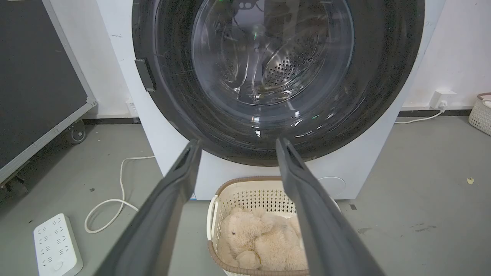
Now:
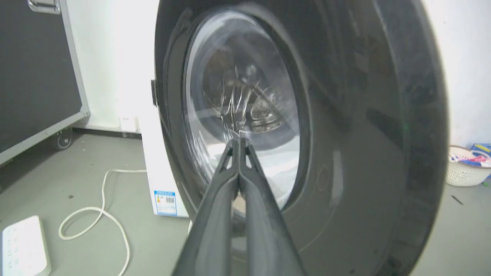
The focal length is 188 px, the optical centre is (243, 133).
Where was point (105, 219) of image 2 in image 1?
[127, 209]
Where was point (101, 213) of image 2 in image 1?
[122, 203]
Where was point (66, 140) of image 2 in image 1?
[79, 133]
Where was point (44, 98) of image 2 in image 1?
[46, 95]
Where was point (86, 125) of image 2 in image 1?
[97, 115]
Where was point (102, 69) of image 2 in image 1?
[98, 54]
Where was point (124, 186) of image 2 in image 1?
[141, 173]
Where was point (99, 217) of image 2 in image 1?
[121, 208]
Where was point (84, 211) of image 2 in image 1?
[106, 203]
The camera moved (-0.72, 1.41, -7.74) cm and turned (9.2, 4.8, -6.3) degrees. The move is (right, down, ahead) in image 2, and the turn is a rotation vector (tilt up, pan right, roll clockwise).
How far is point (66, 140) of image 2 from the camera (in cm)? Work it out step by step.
Match in image 1: (79, 133)
Lens distortion: too large to triangulate
Depth: about 100.0 cm
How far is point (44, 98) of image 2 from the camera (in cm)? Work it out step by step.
Match in image 1: (46, 95)
Lens distortion: too large to triangulate
Depth: about 81.3 cm
